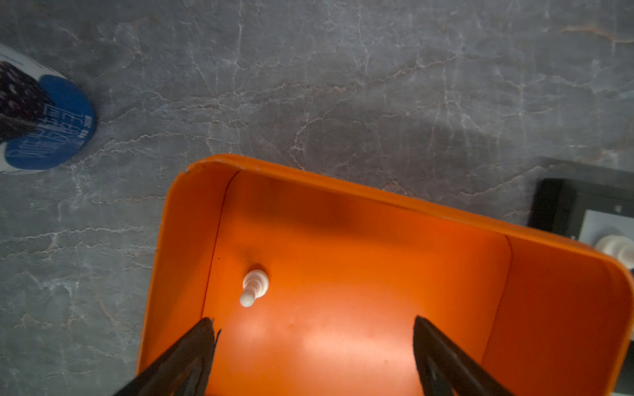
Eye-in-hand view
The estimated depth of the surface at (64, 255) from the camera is 5.7 inches.
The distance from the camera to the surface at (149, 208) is 5.6 inches.
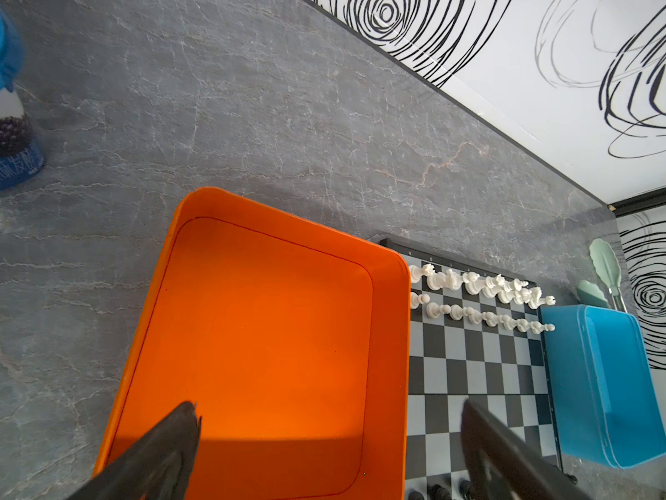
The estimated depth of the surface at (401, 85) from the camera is 15.5 inches.
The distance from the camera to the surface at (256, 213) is 8.0 inches.
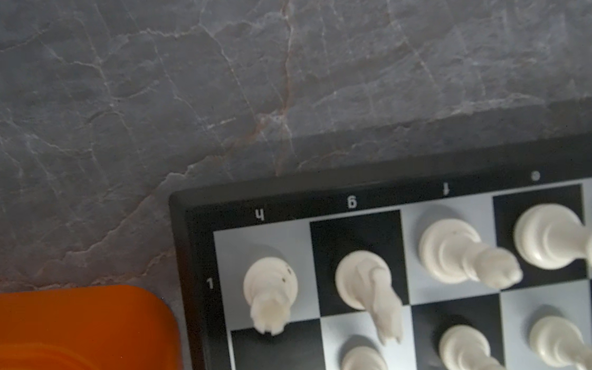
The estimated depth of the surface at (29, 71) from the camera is 5.0 inches.
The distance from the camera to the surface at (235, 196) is 4.7 inches.
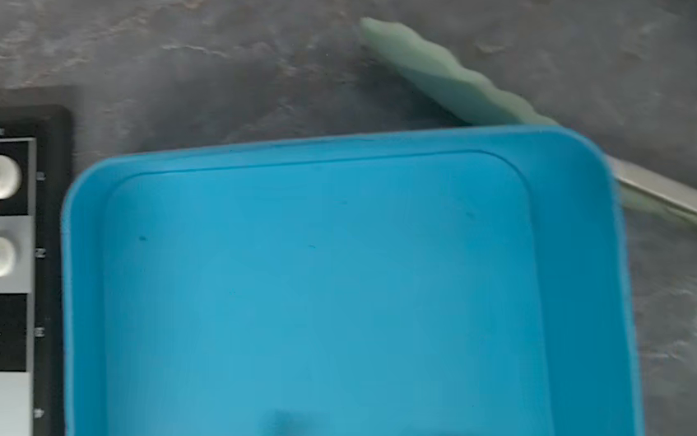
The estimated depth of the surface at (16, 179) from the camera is 8.1 inches.
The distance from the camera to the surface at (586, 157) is 8.4 inches.
